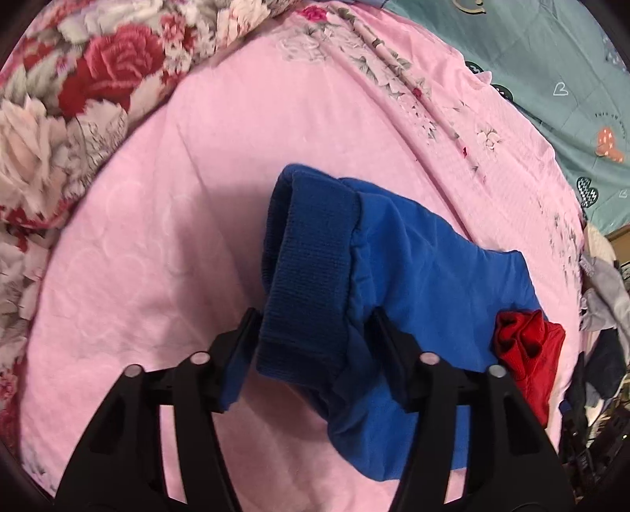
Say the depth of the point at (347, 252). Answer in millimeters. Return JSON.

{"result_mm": 101}

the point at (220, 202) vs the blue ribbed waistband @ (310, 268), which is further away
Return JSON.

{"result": "point at (220, 202)"}

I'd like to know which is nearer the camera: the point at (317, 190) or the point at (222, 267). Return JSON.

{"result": "point at (317, 190)"}

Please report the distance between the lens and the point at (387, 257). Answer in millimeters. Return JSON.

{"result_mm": 113}

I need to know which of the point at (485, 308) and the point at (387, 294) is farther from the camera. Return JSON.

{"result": "point at (485, 308)"}

